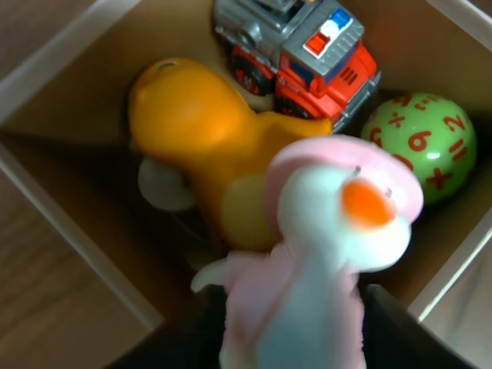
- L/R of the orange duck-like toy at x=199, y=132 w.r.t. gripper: left
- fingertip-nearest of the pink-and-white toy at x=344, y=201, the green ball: the pink-and-white toy
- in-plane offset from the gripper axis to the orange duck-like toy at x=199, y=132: 4.4cm left and 2.2cm up
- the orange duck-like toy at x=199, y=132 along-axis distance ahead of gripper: 9.3cm
